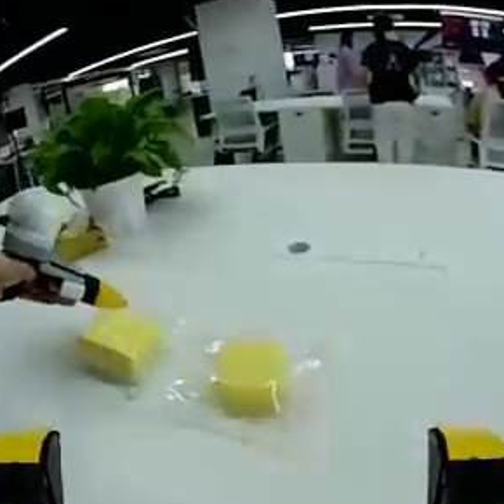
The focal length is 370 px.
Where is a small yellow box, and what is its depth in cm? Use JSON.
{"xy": [251, 367], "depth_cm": 35.2}
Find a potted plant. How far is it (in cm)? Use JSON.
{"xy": [96, 153], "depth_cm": 66.4}
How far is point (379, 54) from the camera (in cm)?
230.0
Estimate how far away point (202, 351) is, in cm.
44.1
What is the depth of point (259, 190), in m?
0.965
